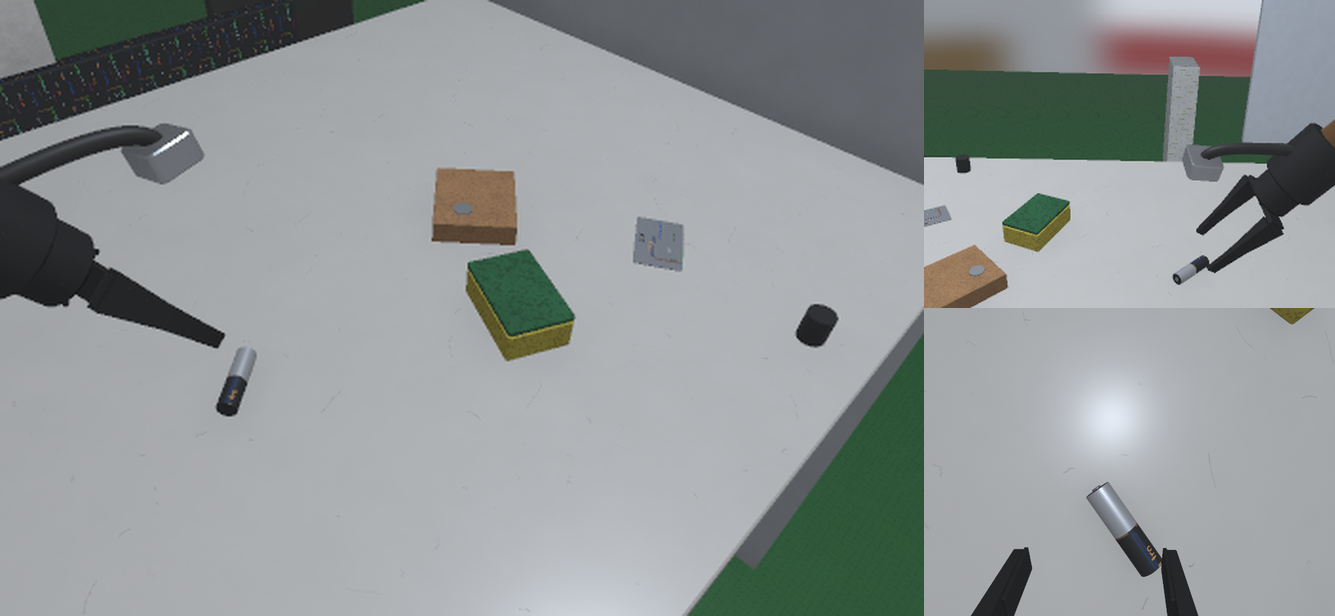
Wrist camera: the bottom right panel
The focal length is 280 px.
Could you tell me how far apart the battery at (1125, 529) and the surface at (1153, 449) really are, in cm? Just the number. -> 6.6
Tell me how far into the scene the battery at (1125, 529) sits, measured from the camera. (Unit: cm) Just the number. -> 18.0
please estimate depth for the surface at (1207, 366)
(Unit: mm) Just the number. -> 234
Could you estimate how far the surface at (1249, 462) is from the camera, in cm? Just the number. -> 23.1
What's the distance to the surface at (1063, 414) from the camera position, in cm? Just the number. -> 19.9
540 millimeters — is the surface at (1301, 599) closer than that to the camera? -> Yes.
